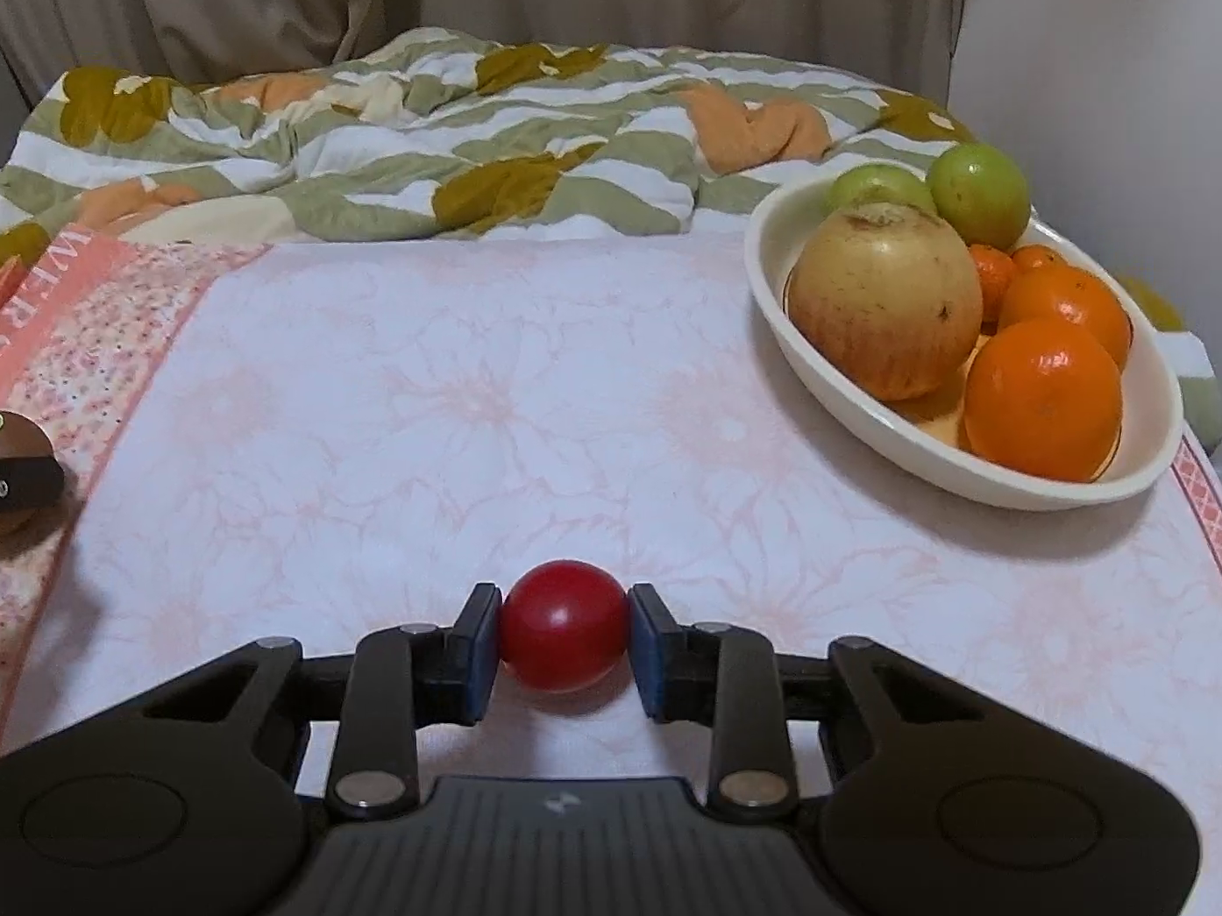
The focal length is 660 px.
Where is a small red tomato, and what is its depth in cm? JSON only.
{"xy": [562, 635], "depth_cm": 12.9}
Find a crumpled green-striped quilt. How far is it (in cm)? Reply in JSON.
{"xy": [374, 141], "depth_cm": 76.2}
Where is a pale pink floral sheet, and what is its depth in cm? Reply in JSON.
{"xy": [462, 430], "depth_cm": 22.4}
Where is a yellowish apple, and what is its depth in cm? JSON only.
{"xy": [884, 309], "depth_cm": 18.2}
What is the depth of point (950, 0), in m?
0.891
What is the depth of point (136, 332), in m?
0.280
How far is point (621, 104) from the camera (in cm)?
83.6
